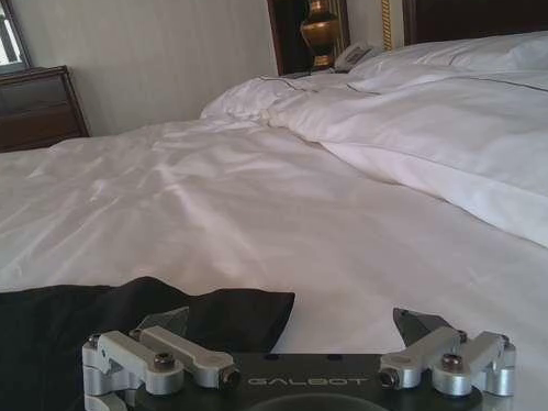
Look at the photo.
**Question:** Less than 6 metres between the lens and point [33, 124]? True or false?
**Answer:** true

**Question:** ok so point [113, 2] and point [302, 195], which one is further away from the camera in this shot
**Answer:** point [113, 2]

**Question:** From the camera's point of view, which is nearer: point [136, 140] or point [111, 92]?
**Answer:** point [136, 140]

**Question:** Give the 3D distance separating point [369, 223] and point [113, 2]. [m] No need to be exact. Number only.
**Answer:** 3.2

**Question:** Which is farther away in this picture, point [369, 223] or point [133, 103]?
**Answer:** point [133, 103]

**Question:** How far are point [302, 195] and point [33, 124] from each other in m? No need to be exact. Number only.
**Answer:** 2.6

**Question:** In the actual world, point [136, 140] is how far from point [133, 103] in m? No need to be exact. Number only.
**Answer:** 2.2

